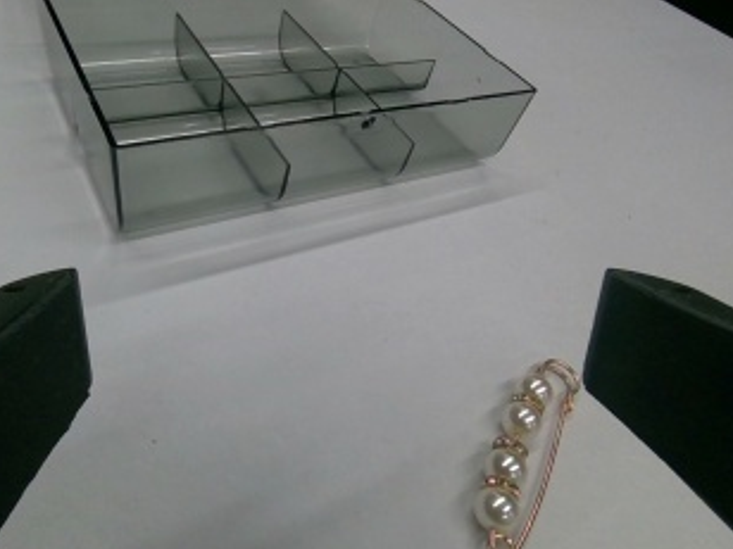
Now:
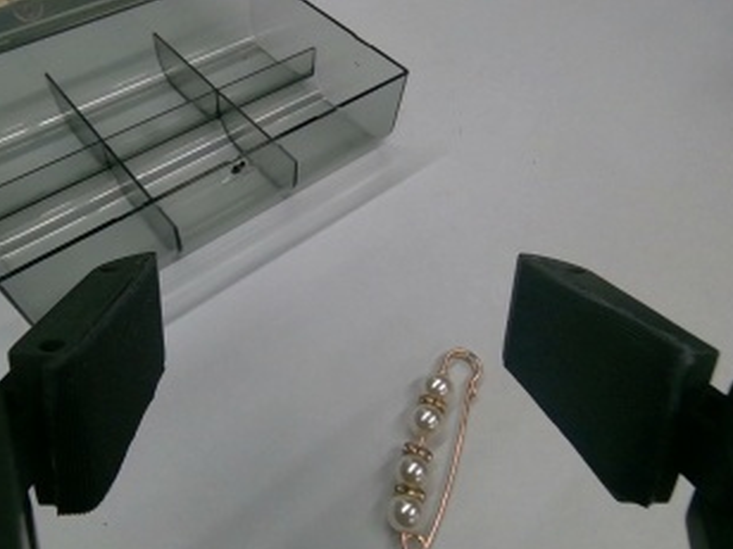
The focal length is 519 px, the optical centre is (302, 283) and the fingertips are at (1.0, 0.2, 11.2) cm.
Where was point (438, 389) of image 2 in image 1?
[536, 391]
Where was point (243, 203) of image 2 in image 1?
[342, 177]
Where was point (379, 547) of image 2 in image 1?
[460, 542]
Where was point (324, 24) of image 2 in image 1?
[453, 38]
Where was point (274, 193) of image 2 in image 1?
[375, 176]
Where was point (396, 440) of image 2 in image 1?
[484, 435]
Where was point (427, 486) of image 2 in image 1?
[521, 485]
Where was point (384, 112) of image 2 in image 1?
[498, 129]
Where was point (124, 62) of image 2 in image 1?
[245, 37]
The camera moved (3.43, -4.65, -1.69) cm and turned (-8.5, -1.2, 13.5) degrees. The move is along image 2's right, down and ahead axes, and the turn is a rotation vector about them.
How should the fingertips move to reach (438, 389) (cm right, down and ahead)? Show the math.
Same point in image 1: (536, 391)
Lens distortion: small
Corrected for the turn = (536, 391) rotated by (8.5, 1.2, -13.5) degrees = (556, 256)
Shift in y = 256 − 389 = -133 px
Pixels from centre = 256 − 283 = -27 px
Depth = (focal length × move down − pixels from centre × move ahead) / shift = (519 × (-4.65) − (-27) × (-1.69)) / (-133) = (-2413.35 − 45.63) / (-133) = -2458.98 / (-133) = 18.5 cm
Right of the camera = (x − centre x) × depth / focal length = (438 − 302) × 18.5 / 519 = 4.8 cm
Down from the camera = (y − centre y) × depth / focal length = (389 − 283) × 18.5 / 519 = 3.8 cm
Offset = (right, down, depth) − fingertips = (4.8, 3.8, 18.5) − (1.0, 0.2, 11.2) = (3.8, 3.6, 7.3) cm
Would closing now pinch that exact spot? no
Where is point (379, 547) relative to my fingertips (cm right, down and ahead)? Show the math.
Same point in image 1: (460, 542)
Lens distortion: small
Corrected for the turn = (460, 542) rotated by (8.5, 1.2, -13.5) degrees = (508, 412)
Shift in y = 412 − 547 = -135 px
Pixels from centre = 412 − 283 = 129 px
Depth = (focal length × move down − pixels from centre × move ahead) / shift = (519 × (-4.65) − 129 × (-1.69)) / (-135) = (-2413.35 − (-218.01)) / (-135) = -2195.34 / (-135) = 16.3 cm
Right of the camera = (x − centre x) × depth / focal length = (379 − 302) × 16.3 / 519 = 2.4 cm
Down from the camera = (y − centre y) × depth / focal length = (547 − 283) × 16.3 / 519 = 8.3 cm
Offset = (right, down, depth) − fingertips = (2.4, 8.3, 16.3) − (1.0, 0.2, 11.2) = (1.4, 8.1, 5.1) cm
Would closing now pinch that exact spot? no
